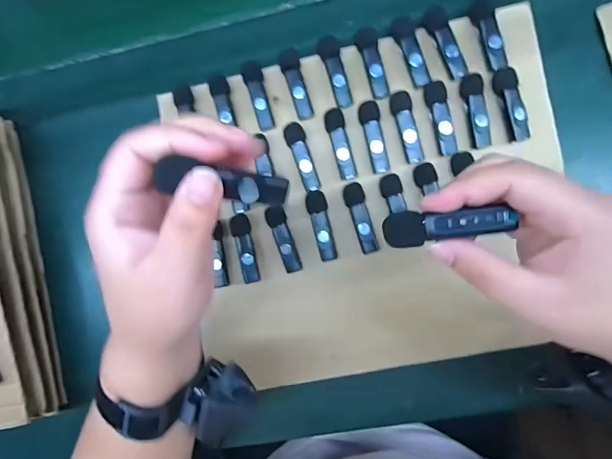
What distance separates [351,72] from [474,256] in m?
0.22

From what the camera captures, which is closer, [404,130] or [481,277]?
[481,277]

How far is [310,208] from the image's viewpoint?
34.7 centimetres

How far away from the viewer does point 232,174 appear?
174 millimetres

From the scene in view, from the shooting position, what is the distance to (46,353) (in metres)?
0.35

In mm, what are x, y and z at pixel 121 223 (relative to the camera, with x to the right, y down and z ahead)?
(-85, -3, 168)

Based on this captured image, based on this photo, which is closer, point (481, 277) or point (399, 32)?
point (481, 277)

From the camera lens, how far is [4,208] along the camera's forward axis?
0.34 metres

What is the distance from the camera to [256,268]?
13.79 inches

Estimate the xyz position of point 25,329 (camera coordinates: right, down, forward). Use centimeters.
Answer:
(-26.1, 9.4, 33.3)

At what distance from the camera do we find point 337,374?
14.32 inches

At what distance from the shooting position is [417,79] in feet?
1.15

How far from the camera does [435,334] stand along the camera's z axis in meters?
0.37

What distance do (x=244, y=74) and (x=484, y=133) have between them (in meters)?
0.22

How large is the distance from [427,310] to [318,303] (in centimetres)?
10.6

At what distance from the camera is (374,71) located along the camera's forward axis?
0.35 meters

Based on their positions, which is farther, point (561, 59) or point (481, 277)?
point (561, 59)

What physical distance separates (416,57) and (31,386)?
45.6 cm

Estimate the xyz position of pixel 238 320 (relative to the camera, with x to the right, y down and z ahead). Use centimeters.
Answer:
(-6.3, 8.4, 34.2)

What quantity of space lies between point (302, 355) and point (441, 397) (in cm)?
13.3

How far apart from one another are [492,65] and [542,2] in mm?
73
